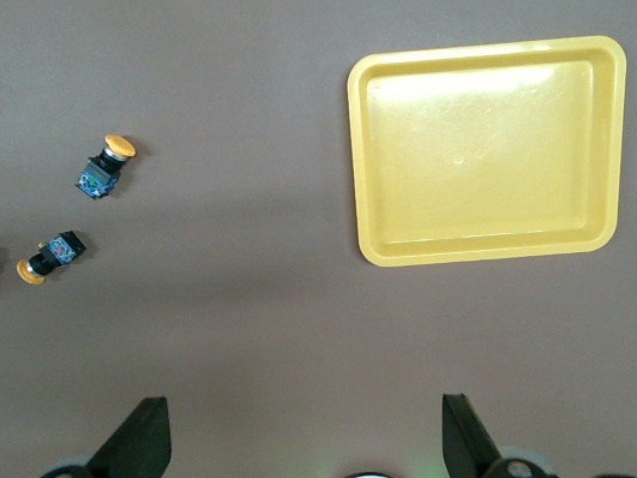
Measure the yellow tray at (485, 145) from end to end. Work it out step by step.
True size: about 33.2 cm
Opposite edges: (354, 162), (620, 141)
Apparent size = sqrt((620 - 354)^2 + (162 - 141)^2) = 267 px
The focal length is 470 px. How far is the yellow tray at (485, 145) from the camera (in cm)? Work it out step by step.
Distance = focal length * true size / apparent size = 470 * 33.2 / 267 = 58.4 cm
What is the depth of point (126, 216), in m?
0.62
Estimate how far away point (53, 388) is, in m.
0.68
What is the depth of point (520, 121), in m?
0.59
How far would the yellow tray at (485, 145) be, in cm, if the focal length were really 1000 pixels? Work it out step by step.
Distance = focal length * true size / apparent size = 1000 * 33.2 / 267 = 124.3 cm
